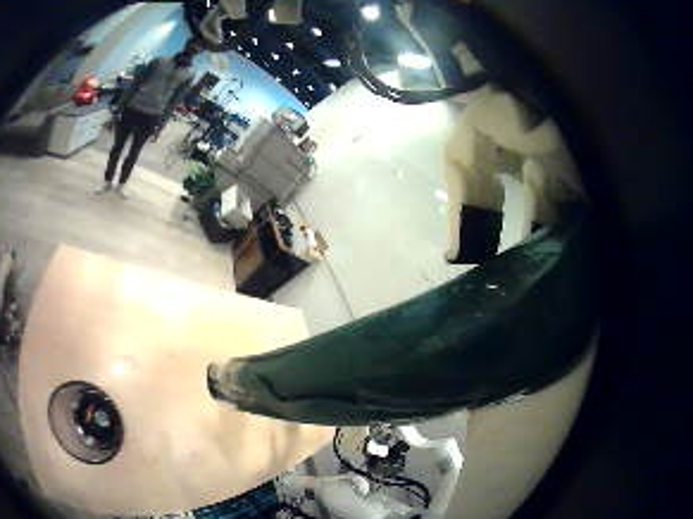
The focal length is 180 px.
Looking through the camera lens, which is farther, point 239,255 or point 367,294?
point 239,255

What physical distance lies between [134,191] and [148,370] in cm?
212.1

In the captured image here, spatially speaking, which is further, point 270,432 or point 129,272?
point 270,432

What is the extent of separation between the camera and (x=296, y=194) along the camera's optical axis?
238.5 cm

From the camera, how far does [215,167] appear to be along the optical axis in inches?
60.53

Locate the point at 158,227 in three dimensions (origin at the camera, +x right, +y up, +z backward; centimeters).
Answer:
(-171.8, 41.6, -107.5)

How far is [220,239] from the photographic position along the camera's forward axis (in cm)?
171.9

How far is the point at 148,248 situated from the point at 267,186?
5.181ft

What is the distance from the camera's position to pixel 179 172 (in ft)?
6.01

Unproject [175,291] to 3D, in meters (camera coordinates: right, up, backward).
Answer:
(-0.560, -0.089, -0.401)

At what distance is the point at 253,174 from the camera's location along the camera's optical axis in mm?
1882

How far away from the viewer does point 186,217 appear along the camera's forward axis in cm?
150.0

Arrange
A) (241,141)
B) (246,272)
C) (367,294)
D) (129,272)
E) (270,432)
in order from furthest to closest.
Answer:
(241,141)
(246,272)
(367,294)
(270,432)
(129,272)

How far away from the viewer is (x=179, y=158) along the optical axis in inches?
80.23

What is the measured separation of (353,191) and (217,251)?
164.8cm

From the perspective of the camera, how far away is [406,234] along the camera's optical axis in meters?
1.49

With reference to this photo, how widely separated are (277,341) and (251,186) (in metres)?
1.98

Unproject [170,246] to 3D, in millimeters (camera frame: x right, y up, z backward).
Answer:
(-1567, 201, -1112)

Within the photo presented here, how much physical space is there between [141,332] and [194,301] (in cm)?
22.6

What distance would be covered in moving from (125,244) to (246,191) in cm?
151.2

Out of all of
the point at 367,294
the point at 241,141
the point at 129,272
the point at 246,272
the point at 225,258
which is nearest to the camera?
the point at 129,272

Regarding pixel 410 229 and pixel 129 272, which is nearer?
pixel 129 272

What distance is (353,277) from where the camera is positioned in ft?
5.06
